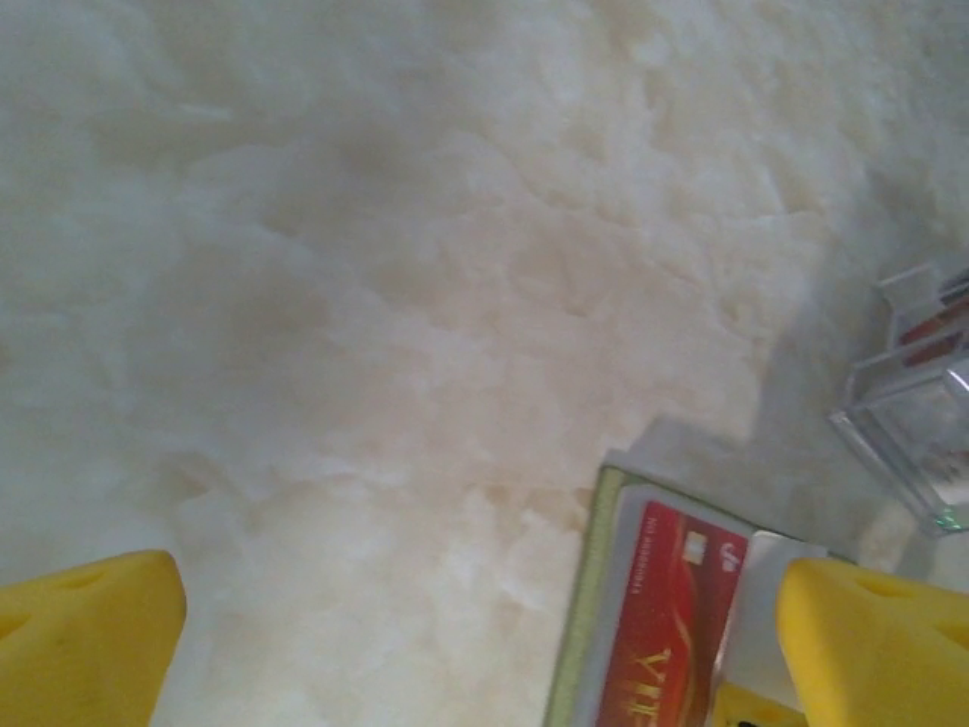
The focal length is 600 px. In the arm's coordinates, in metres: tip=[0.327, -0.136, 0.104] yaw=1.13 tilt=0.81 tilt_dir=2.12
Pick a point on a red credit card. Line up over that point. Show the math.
Red credit card: at (688, 561)
Spot straight below the gripper: (322, 540)
Error right in the picture ≈ 0.132 m
Error up in the picture ≈ -0.012 m
Picture right, in the arm's axes = (cos(yaw), sin(yaw)) = (cos(1.13), sin(1.13)) = (0.427, 0.904)
Picture up, in the arm's axes = (-sin(yaw), cos(yaw)) = (-0.904, 0.427)
Move = error right × picture right + error up × picture up = 0.132 × (0.427, 0.904) + (-0.012) × (-0.904, 0.427) = (0.067, 0.114) m
Goal = tip + move = (0.327, -0.136) + (0.067, 0.114) = (0.394, -0.022) m
Length of the move = √(0.067² + 0.114²) = 0.132 m
Lined up before moving (within 0.02 m)? 0.132 ≥ 0.02, so no
